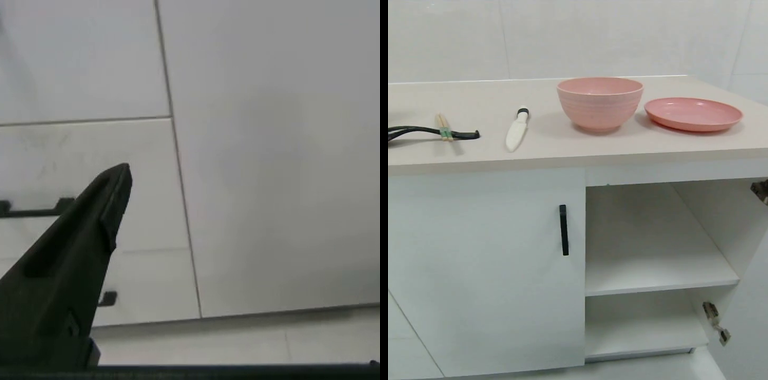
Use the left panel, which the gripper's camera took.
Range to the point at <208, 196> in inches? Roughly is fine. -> 18 inches.
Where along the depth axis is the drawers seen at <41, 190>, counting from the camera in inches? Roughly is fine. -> Depth: 18 inches.
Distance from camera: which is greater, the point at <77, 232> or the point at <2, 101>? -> That's the point at <2, 101>.
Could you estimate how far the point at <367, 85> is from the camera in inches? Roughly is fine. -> I'd say 14 inches.
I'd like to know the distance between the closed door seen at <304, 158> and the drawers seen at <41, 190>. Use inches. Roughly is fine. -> ~13 inches
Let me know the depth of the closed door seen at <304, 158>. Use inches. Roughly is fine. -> 16 inches, roughly.
